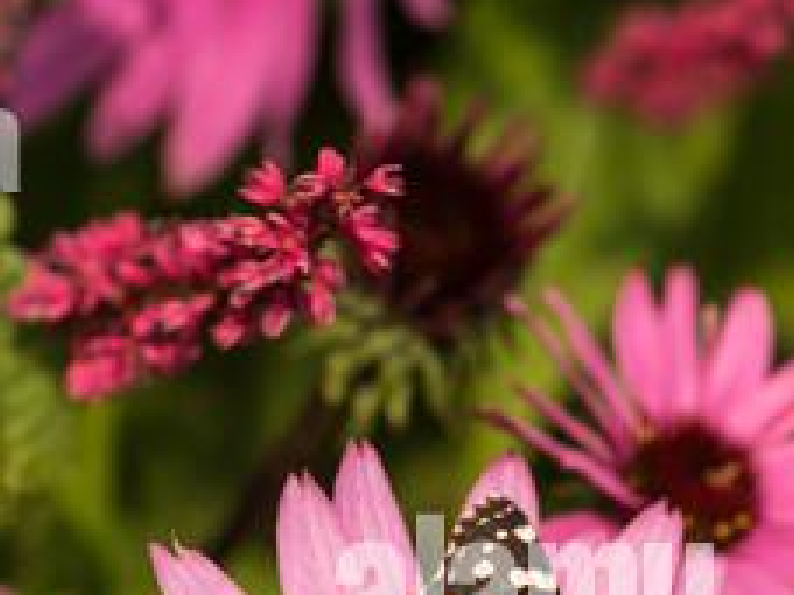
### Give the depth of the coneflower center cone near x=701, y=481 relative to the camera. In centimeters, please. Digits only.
42.6

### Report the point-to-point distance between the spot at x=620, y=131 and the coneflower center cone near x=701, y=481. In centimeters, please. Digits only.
16.3

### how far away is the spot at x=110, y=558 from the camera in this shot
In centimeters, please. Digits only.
49.8

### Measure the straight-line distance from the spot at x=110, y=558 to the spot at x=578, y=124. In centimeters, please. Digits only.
11.2

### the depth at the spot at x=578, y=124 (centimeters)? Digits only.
56.4

